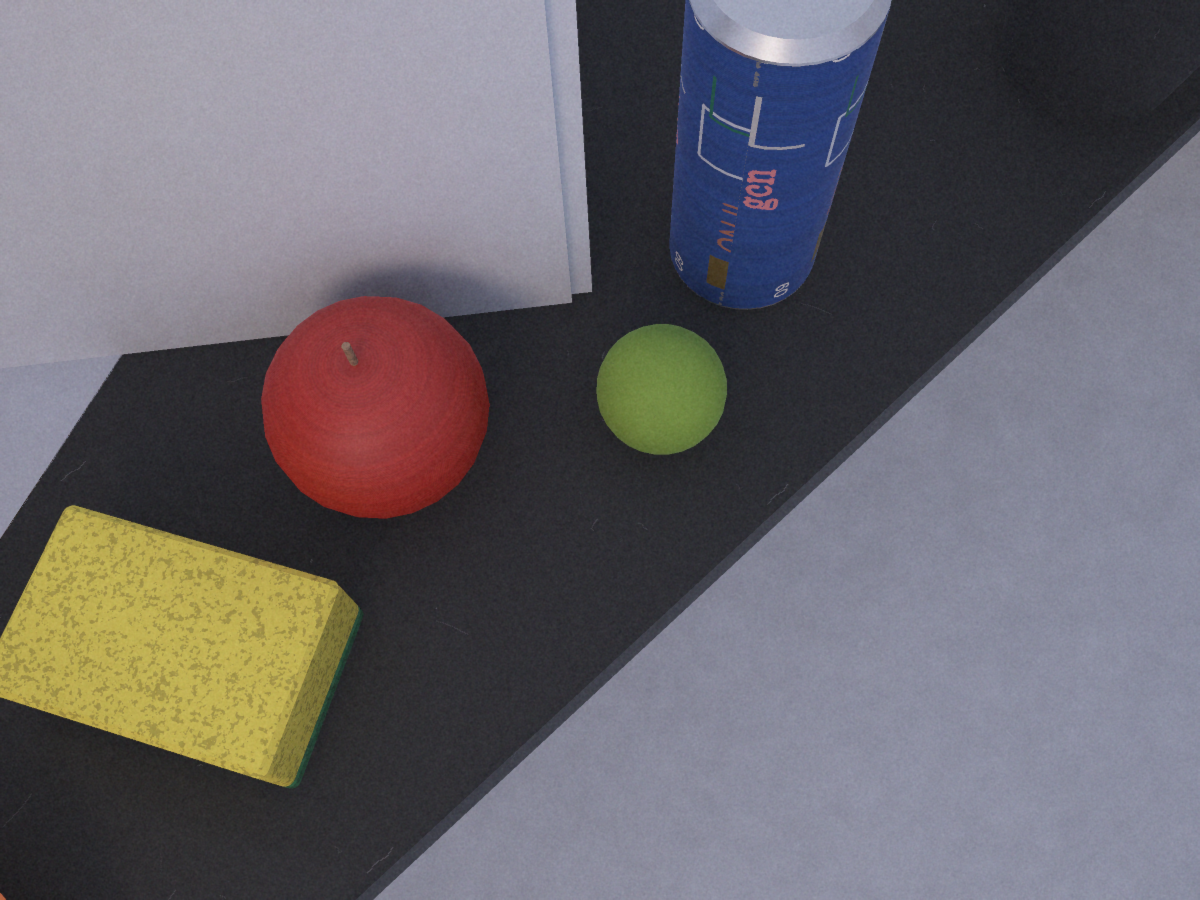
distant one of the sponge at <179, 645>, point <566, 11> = The sponge at <179, 645>
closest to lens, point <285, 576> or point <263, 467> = Point <285, 576>
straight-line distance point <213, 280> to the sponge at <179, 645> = 0.118m
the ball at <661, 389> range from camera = 0.342m
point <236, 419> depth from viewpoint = 0.386m
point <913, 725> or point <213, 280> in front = Point <213, 280>
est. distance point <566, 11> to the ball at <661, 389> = 0.116m
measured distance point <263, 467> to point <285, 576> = 0.065m
